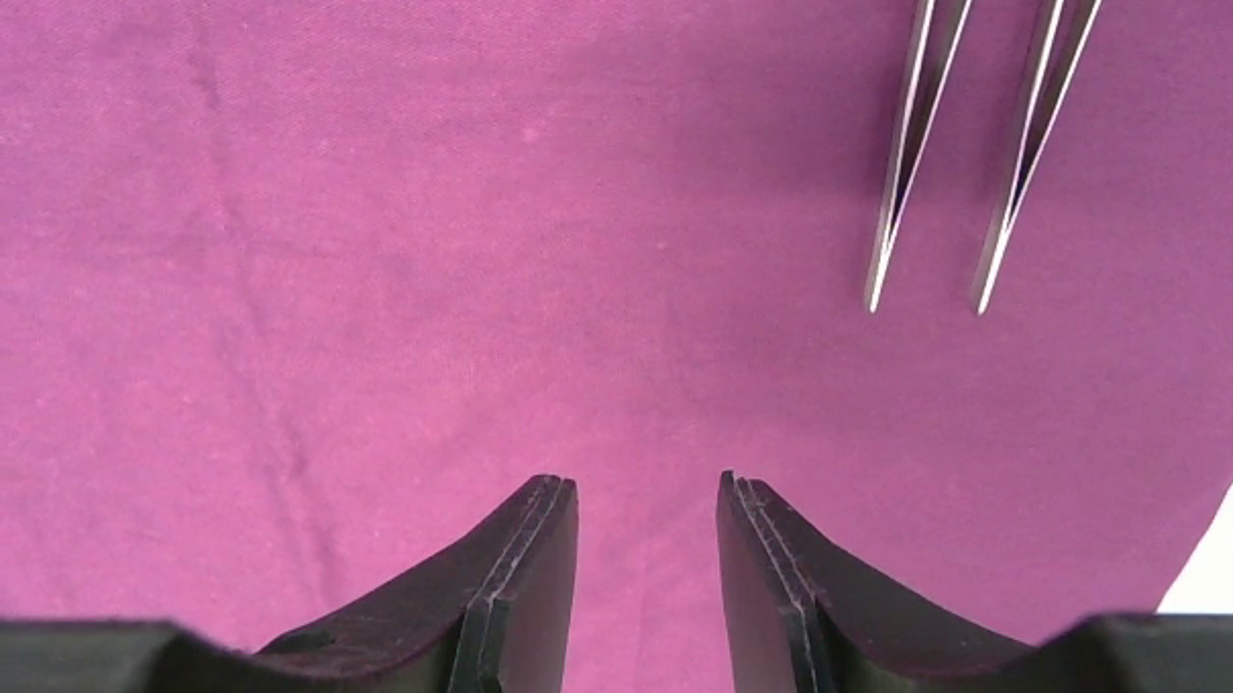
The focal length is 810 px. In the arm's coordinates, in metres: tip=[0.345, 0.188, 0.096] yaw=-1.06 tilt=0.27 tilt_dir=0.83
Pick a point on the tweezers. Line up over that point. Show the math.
Tweezers: pixel (1052, 68)
Going straight down, the gripper lands at: (663, 274)
Offset right in the picture ≈ 0.088 m
Offset up in the picture ≈ 0.057 m
Picture right, in the arm's axes = (cos(yaw), sin(yaw)) = (cos(-1.06), sin(-1.06)) = (0.489, -0.872)
Picture up, in the arm's axes = (-sin(yaw), cos(yaw)) = (0.872, 0.489)
Move = offset right × picture right + offset up × picture up = 0.088 × (0.489, -0.872) + 0.057 × (0.872, 0.489) = (0.093, -0.049) m
Target = tip + move = (0.345, 0.188) + (0.093, -0.049) = (0.438, 0.139) m
Length of the move = √(0.093² + (-0.049)²) = 0.105 m
Already lined up (within 0.02 m)? 0.105 ≥ 0.02, so no
